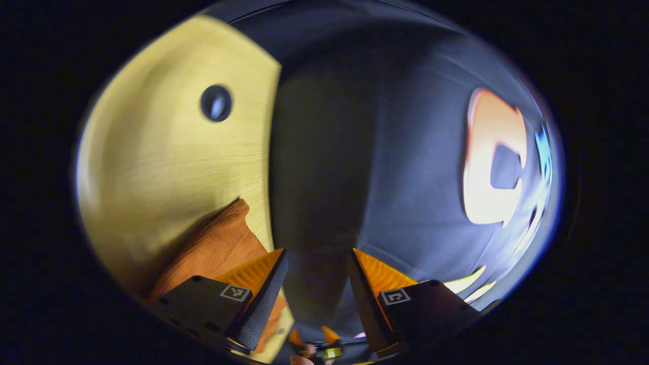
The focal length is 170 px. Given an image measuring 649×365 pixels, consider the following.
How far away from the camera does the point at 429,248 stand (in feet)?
0.681

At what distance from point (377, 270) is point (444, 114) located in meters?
0.212

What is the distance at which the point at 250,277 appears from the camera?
0.280 feet

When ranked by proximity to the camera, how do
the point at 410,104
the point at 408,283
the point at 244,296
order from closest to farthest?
the point at 244,296
the point at 408,283
the point at 410,104

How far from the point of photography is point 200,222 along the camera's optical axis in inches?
5.73

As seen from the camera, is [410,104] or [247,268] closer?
[247,268]

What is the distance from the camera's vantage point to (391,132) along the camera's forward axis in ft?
0.562

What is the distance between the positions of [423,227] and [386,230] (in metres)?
0.057

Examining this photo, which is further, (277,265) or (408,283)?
(277,265)

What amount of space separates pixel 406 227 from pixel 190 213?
27.2 centimetres

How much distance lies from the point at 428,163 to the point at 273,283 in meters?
0.211

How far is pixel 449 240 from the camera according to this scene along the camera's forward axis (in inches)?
7.76

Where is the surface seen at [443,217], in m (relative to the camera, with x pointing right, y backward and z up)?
(0.175, -0.187, -0.052)

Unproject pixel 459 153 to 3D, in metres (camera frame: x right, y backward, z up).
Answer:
(0.178, -0.155, 0.050)

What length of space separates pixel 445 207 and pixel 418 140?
0.114m

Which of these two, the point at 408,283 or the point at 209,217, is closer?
the point at 408,283

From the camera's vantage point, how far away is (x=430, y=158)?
167 millimetres

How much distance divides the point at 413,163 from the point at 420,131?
1.81 inches

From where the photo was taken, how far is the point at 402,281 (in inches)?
3.18

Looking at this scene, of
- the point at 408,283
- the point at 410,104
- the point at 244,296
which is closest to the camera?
the point at 244,296

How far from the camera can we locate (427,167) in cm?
17.2

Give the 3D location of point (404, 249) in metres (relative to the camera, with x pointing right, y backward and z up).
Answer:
(0.126, -0.214, -0.112)

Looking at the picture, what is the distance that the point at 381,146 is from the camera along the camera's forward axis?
17.9cm
